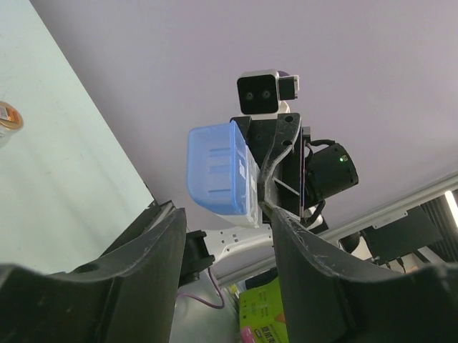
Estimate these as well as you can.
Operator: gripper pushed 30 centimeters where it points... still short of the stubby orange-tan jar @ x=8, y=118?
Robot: nope
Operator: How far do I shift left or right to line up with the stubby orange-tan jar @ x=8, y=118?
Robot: left by 25.3 centimeters
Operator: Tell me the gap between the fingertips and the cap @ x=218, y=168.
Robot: about 4.0 centimeters
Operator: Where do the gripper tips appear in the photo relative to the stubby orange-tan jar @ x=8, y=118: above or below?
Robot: below
